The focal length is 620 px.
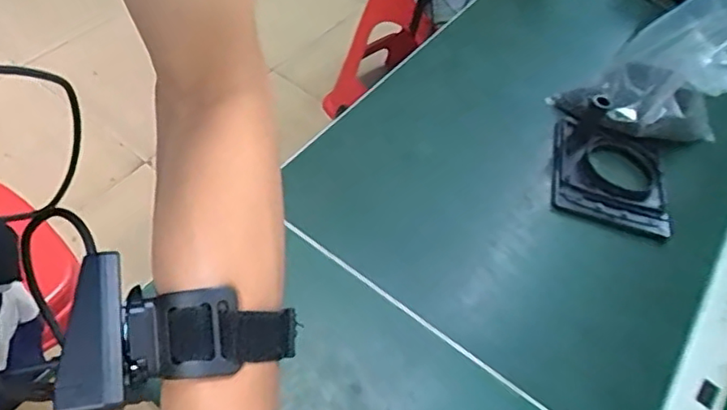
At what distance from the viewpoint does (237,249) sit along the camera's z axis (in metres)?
0.260

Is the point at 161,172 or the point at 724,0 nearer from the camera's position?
the point at 161,172

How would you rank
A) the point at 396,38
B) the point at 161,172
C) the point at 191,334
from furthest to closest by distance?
the point at 396,38
the point at 161,172
the point at 191,334

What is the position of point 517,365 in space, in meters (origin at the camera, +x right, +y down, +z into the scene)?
(0.127, 0.134, 0.533)

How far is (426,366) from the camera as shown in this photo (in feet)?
1.730

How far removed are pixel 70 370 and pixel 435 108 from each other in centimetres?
56.8

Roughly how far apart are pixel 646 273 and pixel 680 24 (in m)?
0.283

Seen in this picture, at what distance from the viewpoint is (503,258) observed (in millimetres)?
604

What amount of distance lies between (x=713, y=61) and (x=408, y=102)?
331 millimetres

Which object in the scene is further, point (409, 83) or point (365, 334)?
point (409, 83)

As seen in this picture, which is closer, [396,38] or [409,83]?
[409,83]

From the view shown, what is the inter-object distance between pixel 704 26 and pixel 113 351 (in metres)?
0.682

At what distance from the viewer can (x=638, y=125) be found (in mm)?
721

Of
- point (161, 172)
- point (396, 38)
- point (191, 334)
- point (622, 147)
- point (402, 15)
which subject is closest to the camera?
point (191, 334)

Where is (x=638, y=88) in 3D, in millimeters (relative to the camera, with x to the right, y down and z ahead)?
(305, -130, 714)

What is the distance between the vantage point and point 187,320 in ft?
0.819

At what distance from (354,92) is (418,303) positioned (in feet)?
4.054

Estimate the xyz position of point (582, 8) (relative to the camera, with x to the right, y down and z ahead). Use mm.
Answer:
(347, -313, 1009)

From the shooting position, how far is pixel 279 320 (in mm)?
268

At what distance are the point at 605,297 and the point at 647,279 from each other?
0.191 feet

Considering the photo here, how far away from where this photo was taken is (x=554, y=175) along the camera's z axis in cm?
68.5

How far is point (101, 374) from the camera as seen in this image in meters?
0.254

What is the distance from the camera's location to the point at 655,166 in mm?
708
